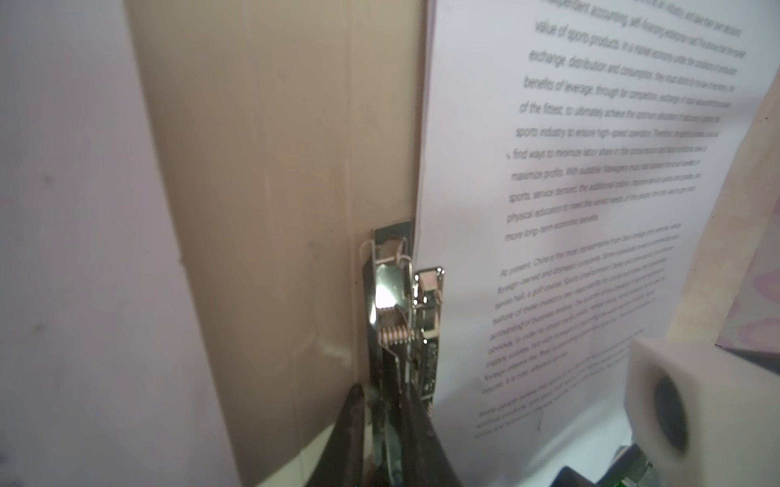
- Work out how far left or right the grey-beige cardboard folder near (274, 169) is from the claw.
- Roughly 23 millimeters left for the grey-beige cardboard folder near (274, 169).
- Which direction along the image's vertical axis must the gripper shift to point at the grey-beige cardboard folder near (274, 169)?
- I'd say up.
- i need the depth for the grey-beige cardboard folder near (274, 169)
- Maybe 61 millimeters.
